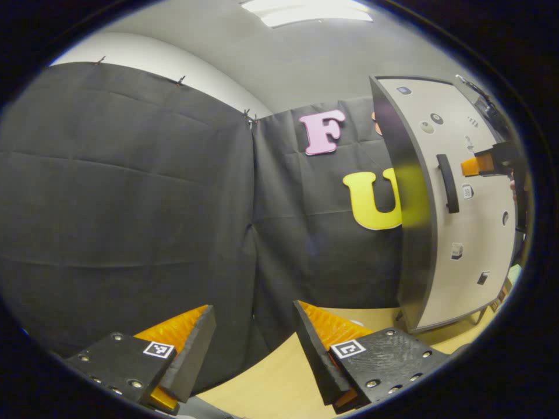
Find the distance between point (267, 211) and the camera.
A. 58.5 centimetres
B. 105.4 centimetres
B
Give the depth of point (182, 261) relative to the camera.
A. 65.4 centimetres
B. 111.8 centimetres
A
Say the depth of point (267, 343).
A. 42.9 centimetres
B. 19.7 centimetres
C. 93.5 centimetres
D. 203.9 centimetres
C
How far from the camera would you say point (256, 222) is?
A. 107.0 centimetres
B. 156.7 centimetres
A
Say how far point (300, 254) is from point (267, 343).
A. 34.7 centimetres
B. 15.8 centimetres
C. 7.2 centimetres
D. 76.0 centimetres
D
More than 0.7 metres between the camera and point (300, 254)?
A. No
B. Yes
B
